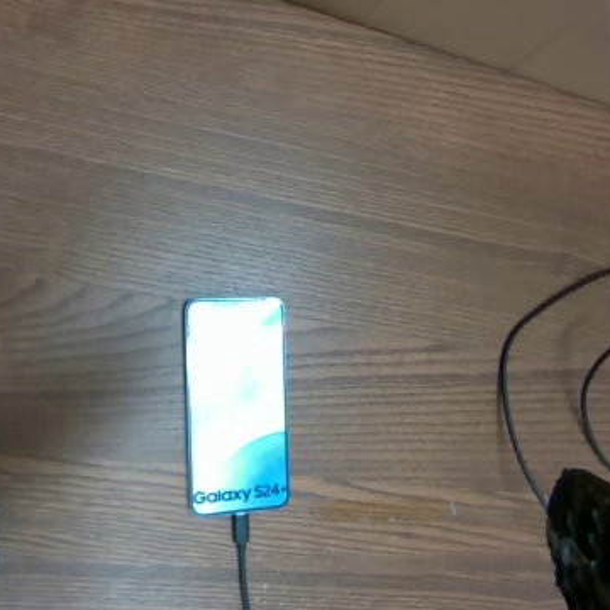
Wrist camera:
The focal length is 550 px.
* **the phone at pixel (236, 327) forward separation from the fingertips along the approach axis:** 29.1 cm
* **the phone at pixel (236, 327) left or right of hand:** left
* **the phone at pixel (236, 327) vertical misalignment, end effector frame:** down 12.3 cm
